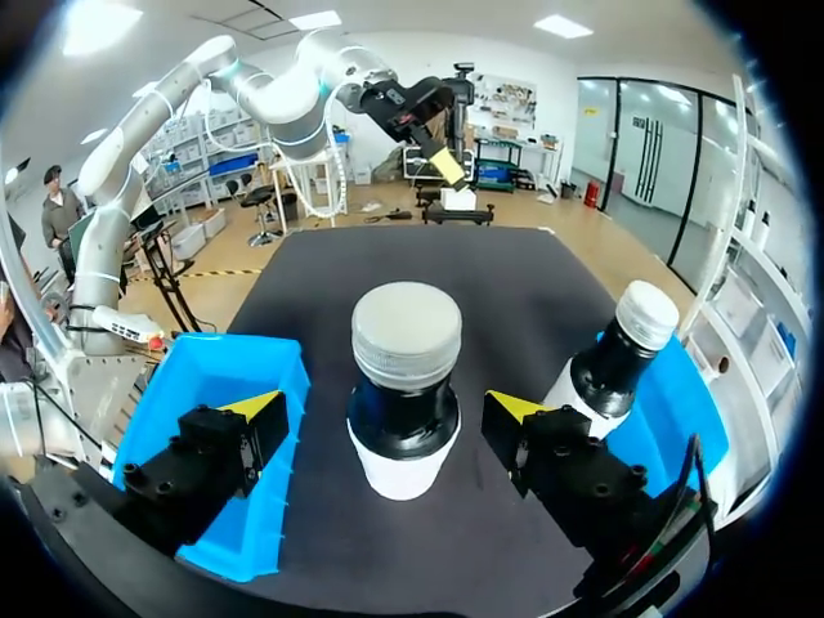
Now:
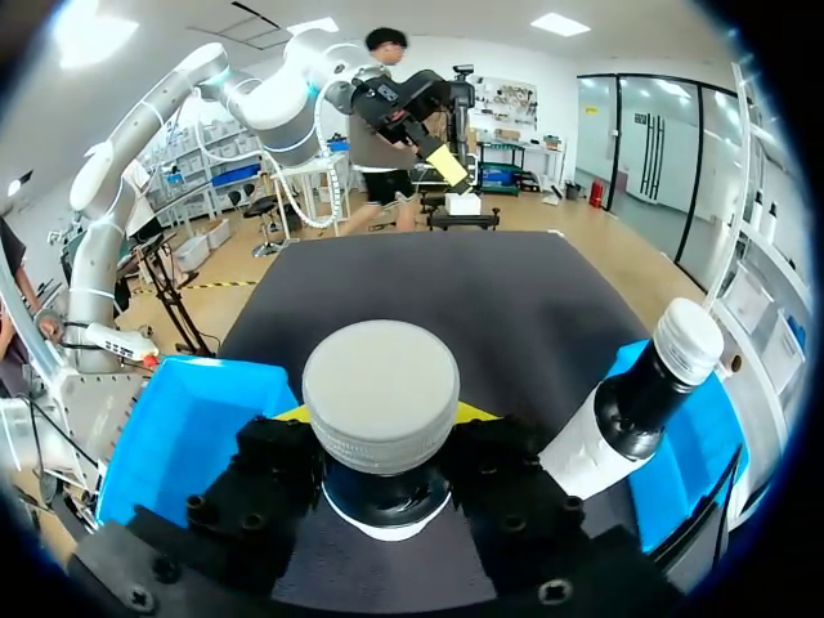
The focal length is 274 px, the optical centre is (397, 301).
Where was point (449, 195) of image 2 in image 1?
[445, 189]
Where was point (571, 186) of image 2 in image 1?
[566, 185]
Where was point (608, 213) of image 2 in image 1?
[602, 213]
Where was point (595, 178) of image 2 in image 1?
[591, 178]
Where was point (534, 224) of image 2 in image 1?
[527, 221]
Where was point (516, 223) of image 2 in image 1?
[510, 219]
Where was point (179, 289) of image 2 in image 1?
[176, 276]
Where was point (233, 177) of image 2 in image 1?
[230, 166]
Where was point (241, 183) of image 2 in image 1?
[238, 172]
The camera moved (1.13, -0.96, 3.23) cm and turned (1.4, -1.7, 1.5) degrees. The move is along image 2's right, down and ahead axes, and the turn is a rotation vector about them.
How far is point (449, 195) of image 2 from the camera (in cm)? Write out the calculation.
Match in image 1: (445, 189)
Lens distortion: too large to triangulate
Estimated depth ≈ 234.4 cm
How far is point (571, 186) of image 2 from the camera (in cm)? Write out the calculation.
Match in image 1: (566, 185)
Lens distortion: too large to triangulate
Estimated depth ≈ 342.2 cm
